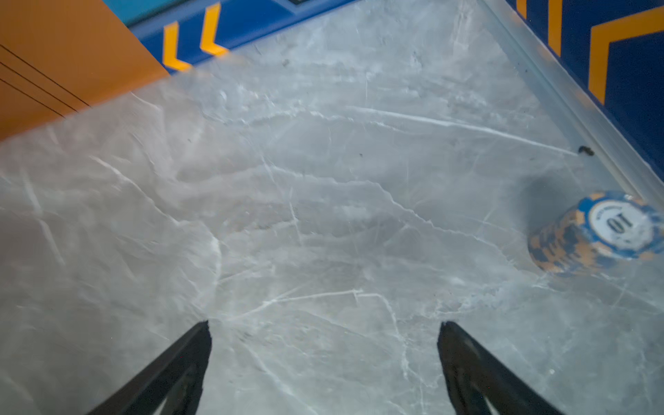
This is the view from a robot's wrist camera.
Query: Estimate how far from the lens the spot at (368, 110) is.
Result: 0.293 meters
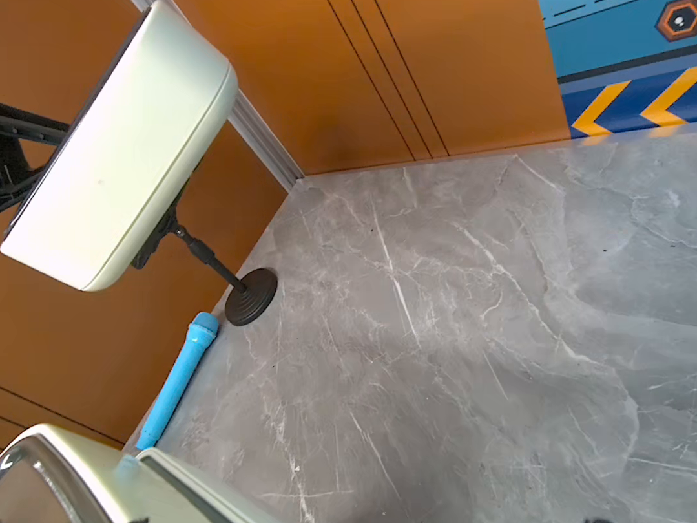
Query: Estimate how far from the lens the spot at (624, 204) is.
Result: 0.495 meters
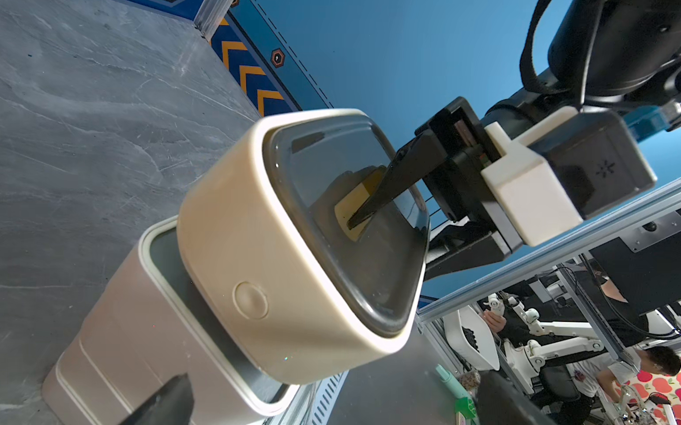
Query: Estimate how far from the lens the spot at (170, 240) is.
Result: 0.168 meters
